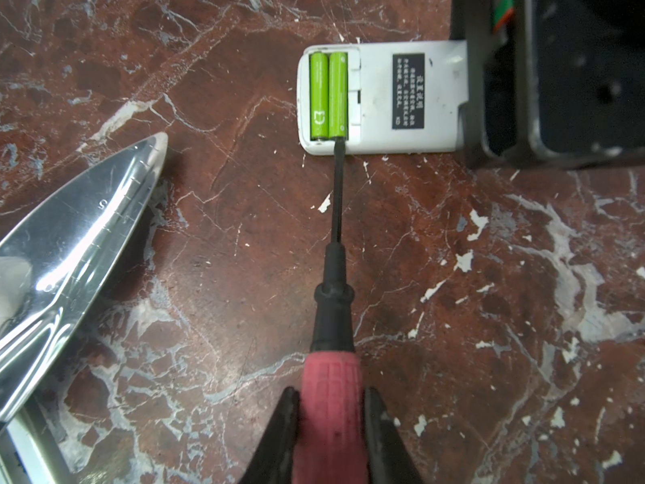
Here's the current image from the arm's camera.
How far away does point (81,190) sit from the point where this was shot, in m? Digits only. 0.149
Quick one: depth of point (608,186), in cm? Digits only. 15.4
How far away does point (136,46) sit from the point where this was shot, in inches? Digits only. 7.4
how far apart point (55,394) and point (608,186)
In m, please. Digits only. 0.321
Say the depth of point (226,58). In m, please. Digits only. 0.182
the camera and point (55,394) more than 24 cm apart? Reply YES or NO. NO
